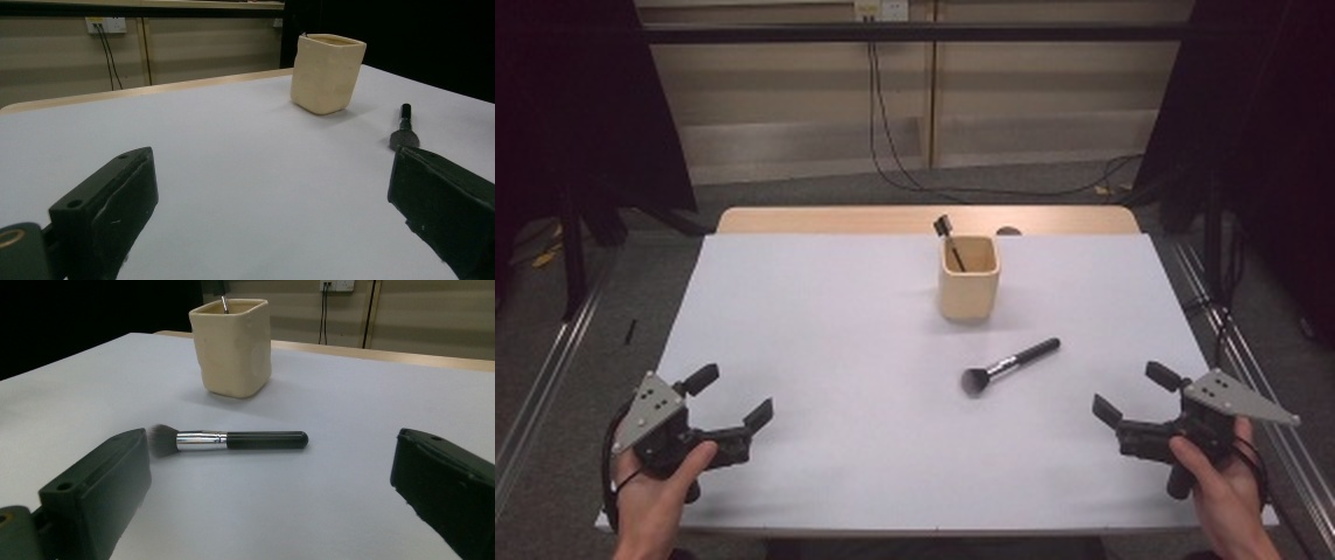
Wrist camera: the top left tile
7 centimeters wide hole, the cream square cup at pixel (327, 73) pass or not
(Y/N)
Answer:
N
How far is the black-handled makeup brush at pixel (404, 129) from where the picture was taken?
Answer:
34.0 centimeters
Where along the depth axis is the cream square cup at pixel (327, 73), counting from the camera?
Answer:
36.1 centimeters
